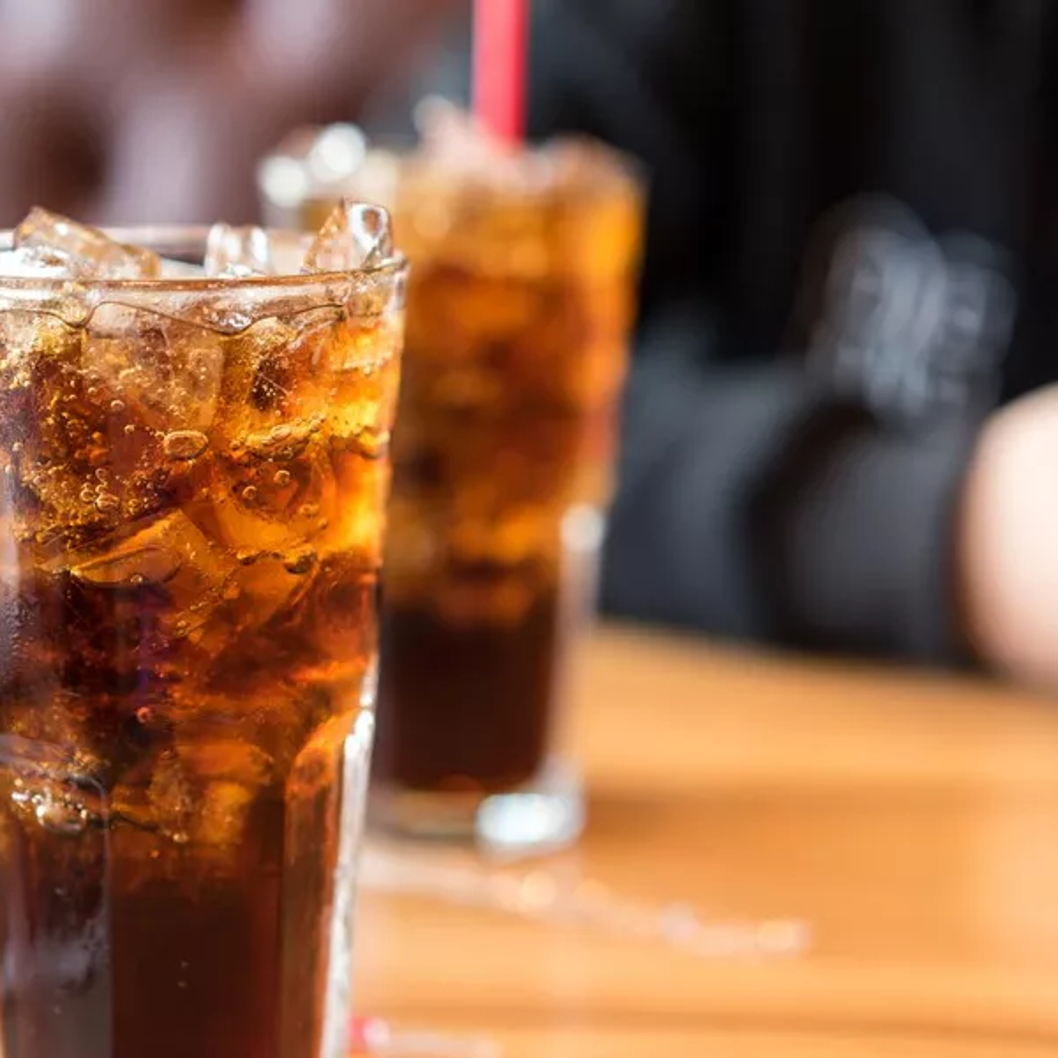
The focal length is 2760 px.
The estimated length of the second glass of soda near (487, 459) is 16.0 cm.
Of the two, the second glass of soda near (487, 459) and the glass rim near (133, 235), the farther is the second glass of soda.
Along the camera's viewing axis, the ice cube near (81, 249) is 45.9 cm out.
